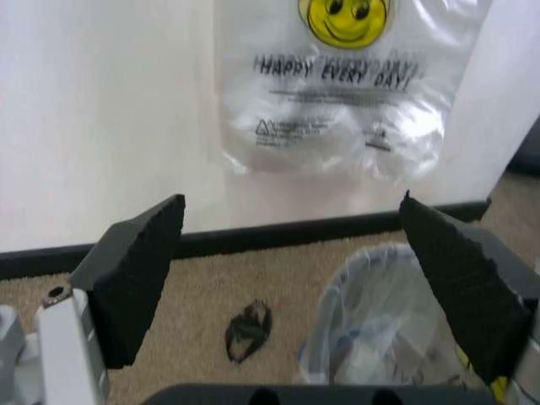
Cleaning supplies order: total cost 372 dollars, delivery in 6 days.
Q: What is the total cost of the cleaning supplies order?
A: The total cost of the order is 372 dollars.
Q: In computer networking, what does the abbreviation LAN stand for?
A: Local area network
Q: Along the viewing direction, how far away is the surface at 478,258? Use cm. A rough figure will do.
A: 8
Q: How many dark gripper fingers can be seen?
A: Two
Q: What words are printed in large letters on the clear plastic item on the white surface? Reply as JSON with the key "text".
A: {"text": "HAPPY EVERY DAY!"}
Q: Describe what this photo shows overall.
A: A clear plastic bag with a yellow smiley face lies on a white surface with a dark edge. Below it is a brown carpeted floor with a small black scrap and a bin lined with a translucent bag. Two dark gripper fingers reach in from the left and right.
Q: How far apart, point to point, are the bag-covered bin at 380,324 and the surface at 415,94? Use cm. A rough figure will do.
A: 26
